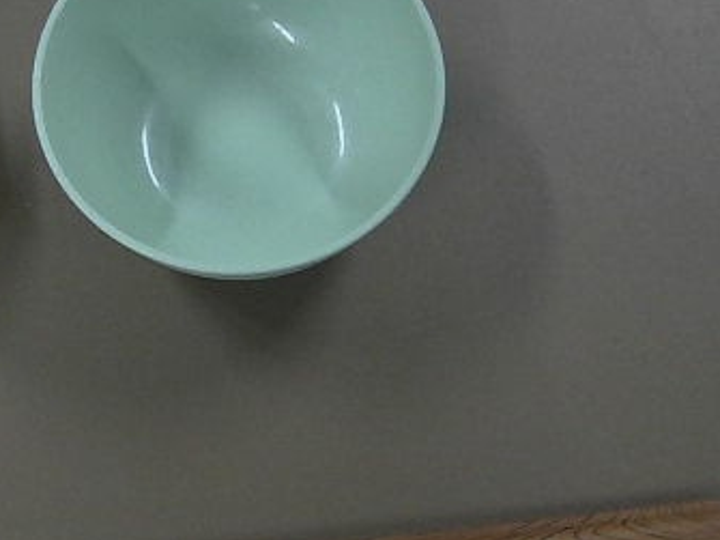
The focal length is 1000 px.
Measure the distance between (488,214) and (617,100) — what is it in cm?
6.9

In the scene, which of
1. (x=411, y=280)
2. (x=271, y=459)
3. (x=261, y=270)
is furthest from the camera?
(x=411, y=280)

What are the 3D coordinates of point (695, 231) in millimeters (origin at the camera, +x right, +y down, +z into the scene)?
(122, -14, 381)

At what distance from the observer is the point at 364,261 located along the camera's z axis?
1.209 ft

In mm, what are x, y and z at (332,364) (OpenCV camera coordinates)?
(-10, 34, 356)

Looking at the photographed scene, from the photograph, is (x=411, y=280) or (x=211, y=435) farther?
(x=411, y=280)

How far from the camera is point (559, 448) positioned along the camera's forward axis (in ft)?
1.16

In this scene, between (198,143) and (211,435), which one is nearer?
(211,435)

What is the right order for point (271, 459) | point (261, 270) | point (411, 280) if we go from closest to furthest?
point (261, 270)
point (271, 459)
point (411, 280)

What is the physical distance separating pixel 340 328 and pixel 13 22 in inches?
7.02

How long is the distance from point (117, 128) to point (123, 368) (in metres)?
0.09

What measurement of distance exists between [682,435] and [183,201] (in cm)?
19.3

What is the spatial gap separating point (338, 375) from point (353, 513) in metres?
0.05

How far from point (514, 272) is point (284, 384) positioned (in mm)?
93

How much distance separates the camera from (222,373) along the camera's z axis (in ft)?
1.15

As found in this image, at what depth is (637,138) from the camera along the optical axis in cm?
39.0

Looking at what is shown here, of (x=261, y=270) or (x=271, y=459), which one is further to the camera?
(x=271, y=459)

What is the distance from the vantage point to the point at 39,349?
0.35 meters

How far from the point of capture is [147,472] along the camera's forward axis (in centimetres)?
33.9

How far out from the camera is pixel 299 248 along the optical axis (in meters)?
0.34

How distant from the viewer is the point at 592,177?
1.260 feet

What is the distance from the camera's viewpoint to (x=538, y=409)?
1.172ft

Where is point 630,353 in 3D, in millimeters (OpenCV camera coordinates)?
(95, 30, 366)
